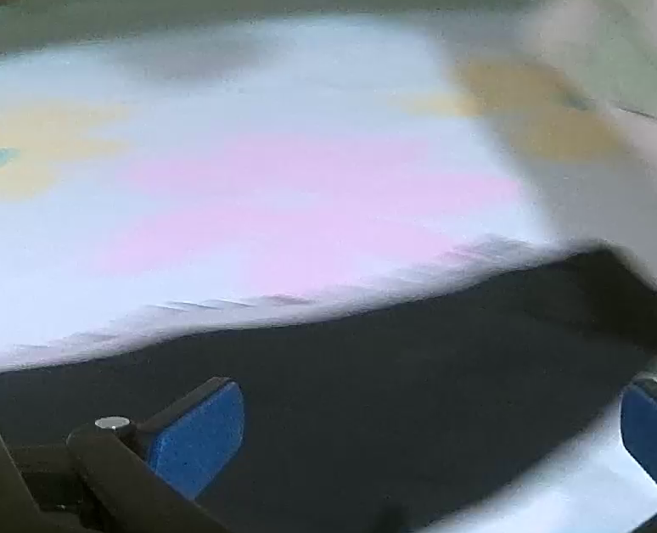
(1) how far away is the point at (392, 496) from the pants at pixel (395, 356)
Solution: approx. 80 mm
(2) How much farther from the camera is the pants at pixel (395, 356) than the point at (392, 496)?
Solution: approx. 58 mm
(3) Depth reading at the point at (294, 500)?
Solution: approx. 266 mm
